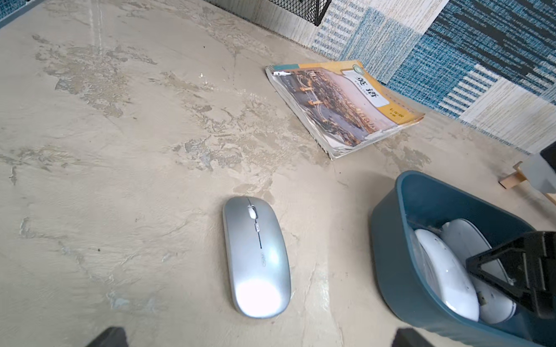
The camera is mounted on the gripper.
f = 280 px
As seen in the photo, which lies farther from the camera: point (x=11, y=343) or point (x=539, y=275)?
point (x=539, y=275)
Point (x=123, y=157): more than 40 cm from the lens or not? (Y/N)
N
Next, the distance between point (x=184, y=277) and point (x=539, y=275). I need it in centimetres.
30.1 cm
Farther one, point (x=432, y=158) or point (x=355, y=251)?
point (x=432, y=158)
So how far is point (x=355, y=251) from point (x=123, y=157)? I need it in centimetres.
26.2 cm
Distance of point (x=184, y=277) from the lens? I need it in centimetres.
22.7 cm
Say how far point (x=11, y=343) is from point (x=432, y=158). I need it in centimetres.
57.3 cm
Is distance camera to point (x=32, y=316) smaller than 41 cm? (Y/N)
Y
